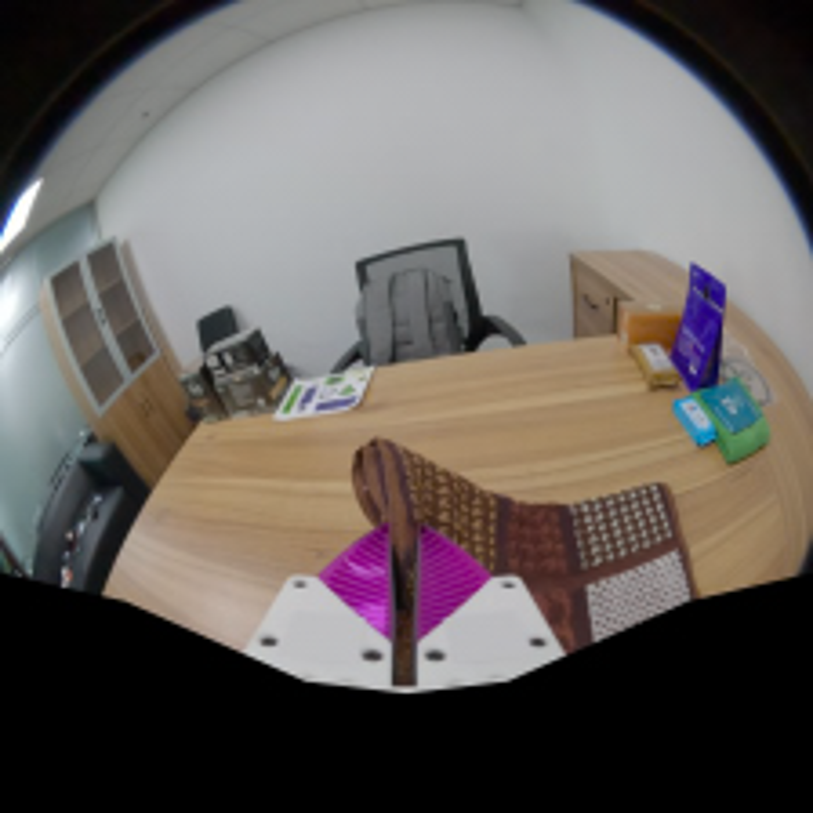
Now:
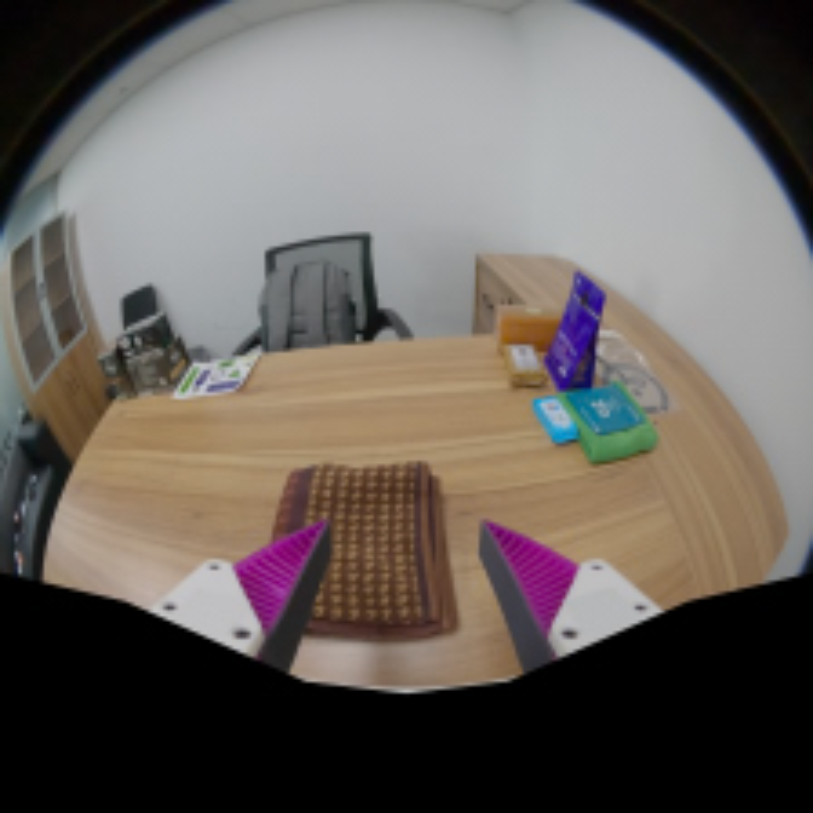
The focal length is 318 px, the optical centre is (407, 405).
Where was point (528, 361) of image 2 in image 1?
[660, 360]
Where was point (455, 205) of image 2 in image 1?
[536, 204]
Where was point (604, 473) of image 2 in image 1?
[737, 472]
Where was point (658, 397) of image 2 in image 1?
[763, 390]
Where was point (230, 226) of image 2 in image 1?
[308, 243]
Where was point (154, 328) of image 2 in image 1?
[246, 344]
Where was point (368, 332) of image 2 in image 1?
[472, 340]
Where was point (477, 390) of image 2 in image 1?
[619, 394]
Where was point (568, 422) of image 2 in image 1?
[707, 423]
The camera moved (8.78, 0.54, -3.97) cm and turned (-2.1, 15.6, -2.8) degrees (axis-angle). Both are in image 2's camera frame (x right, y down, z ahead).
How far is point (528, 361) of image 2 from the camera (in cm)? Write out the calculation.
In image 1: (660, 360)
Lens distortion: too large to triangulate
Depth by eye ~ 52.8 cm
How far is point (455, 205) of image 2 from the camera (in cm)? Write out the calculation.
In image 1: (536, 204)
Lens distortion: too large to triangulate
Depth by eye ~ 138.1 cm
